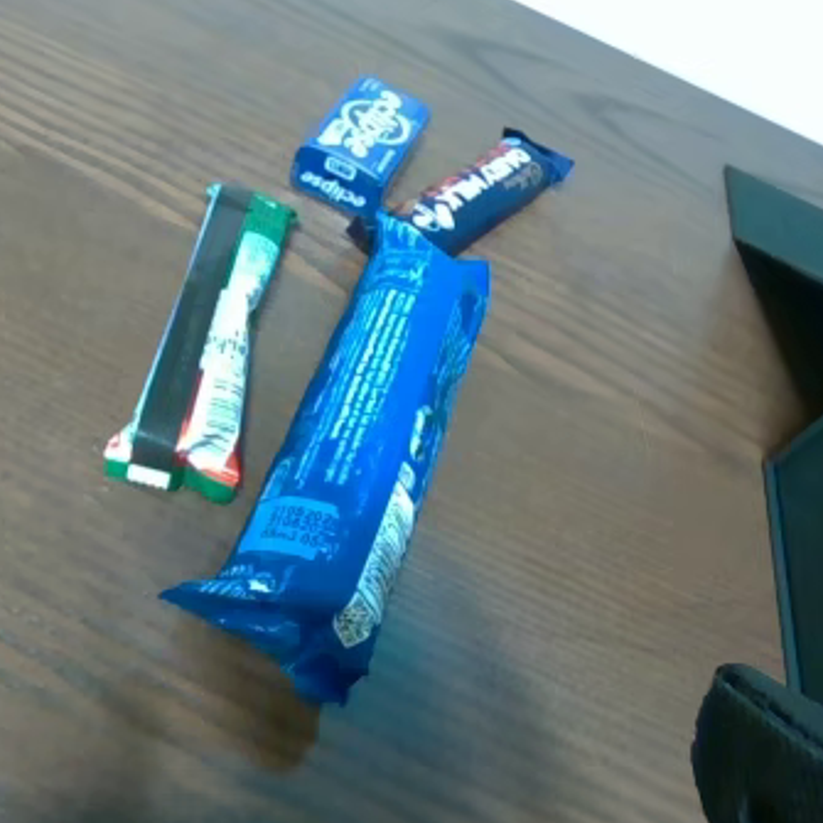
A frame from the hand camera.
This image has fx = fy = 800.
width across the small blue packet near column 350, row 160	39 millimeters
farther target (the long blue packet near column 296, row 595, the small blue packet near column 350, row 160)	the small blue packet
